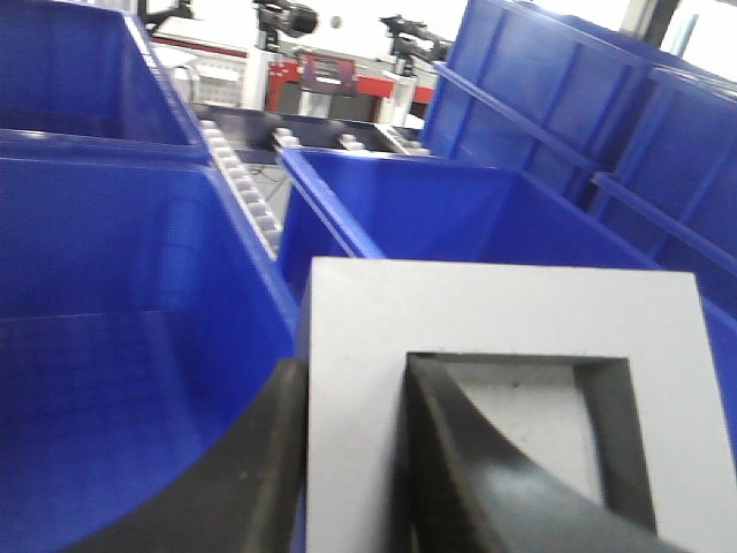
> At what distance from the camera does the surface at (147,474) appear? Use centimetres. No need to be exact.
Looks like 42cm.
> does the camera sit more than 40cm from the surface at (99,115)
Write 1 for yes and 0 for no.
1
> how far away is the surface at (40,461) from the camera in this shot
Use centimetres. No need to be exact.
I'd say 41cm.
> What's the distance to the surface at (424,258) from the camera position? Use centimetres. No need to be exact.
Somewhere near 78cm.
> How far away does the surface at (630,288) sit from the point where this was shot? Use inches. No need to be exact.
That's 5in.
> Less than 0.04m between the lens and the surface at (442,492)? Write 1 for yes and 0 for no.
0
